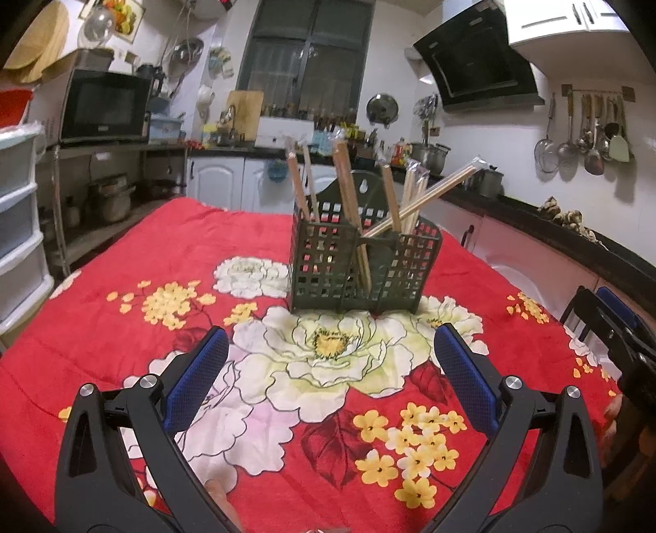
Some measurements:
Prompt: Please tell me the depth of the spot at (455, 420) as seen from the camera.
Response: 163 mm

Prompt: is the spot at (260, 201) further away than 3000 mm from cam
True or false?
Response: False

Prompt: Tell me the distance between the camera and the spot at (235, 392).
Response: 166 mm

